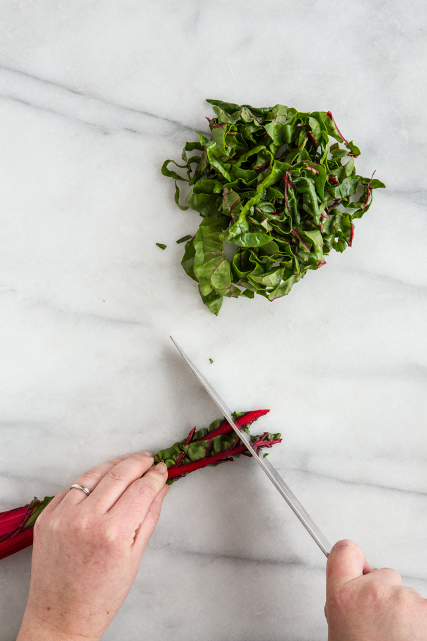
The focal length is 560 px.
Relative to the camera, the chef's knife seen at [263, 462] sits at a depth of 0.441m.
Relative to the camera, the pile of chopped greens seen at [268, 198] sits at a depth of 0.427m.
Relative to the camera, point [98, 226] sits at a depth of 0.468m.
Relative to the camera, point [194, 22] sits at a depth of 0.465m.
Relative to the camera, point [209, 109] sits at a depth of 0.468m.
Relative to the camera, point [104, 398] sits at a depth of 0.471m.
